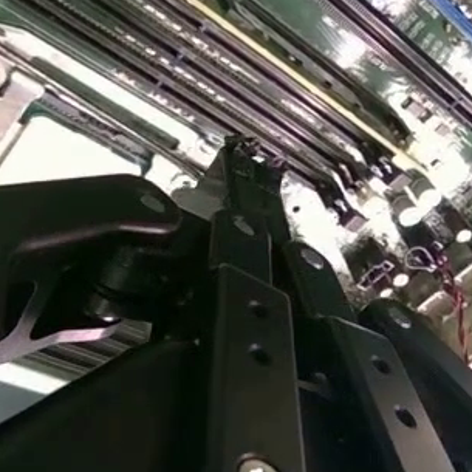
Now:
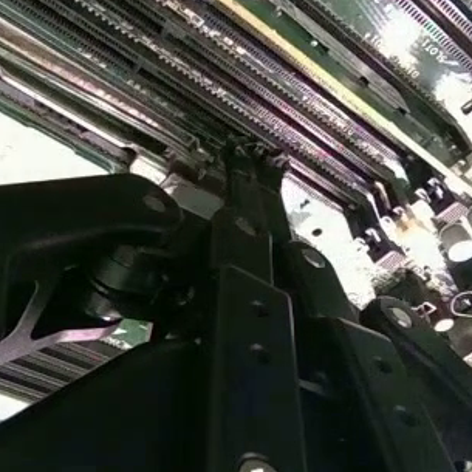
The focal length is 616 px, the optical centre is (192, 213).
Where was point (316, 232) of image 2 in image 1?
[296, 209]
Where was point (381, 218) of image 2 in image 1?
[346, 192]
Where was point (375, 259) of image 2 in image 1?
[343, 224]
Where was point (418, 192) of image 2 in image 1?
[373, 169]
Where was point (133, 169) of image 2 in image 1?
[153, 163]
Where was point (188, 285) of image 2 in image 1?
on the gripper
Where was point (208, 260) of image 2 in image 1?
on the gripper
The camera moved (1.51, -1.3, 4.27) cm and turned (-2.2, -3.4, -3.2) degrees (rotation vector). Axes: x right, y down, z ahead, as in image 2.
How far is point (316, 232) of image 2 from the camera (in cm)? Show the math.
In image 1: (296, 209)
Lens distortion: small
Without the rotation = (296, 209) rotated by (2.2, 3.4, 3.2) degrees = (335, 192)
Parallax in y = 192 - 232 = -40 px
Pixels from centre = 192 - 213 = -21 px
Depth = (focal length * move down - pixels from centre * move ahead) / parallax = (616 * (-1.3) - (-21) * 4.27) / (-40) = (-800.8 - (-89.67)) / (-40) = -711.13 / (-40) = 17.8 cm
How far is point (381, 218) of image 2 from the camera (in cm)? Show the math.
In image 1: (346, 192)
Lens distortion: small
Without the rotation = (346, 192) rotated by (2.2, 3.4, 3.2) degrees = (387, 178)
Parallax in y = 178 - 218 = -40 px
Pixels from centre = 178 - 213 = -35 px
Depth = (focal length * move down - pixels from centre * move ahead) / parallax = (616 * (-1.3) - (-35) * 4.27) / (-40) = (-800.8 - (-149.45)) / (-40) = -651.35 / (-40) = 16.3 cm
